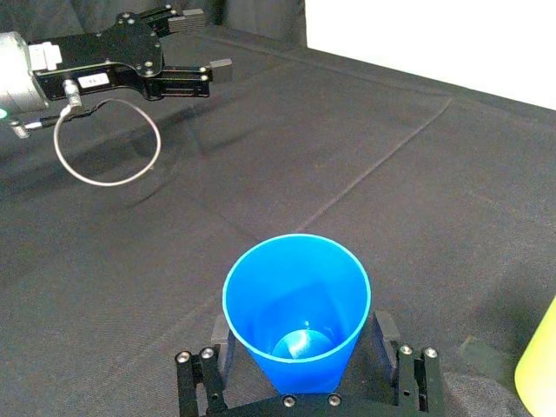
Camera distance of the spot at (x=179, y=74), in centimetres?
Roughly 27.8 centimetres.
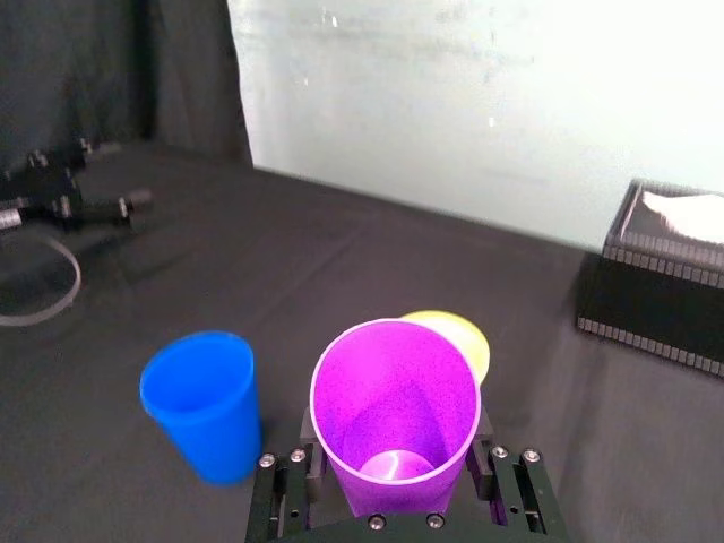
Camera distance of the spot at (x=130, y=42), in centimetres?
Roughly 79.6 centimetres.
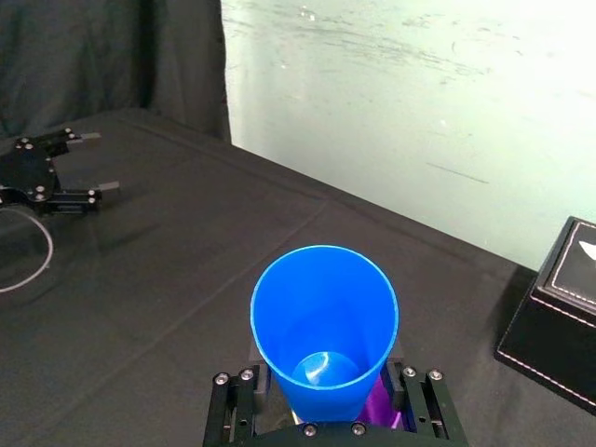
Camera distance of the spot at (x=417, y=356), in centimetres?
Roughly 33.9 centimetres.
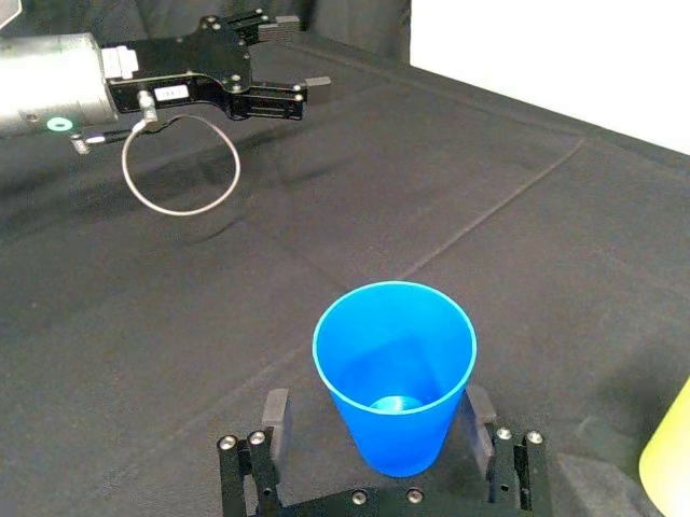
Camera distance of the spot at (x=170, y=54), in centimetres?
Roughly 29.3 centimetres.
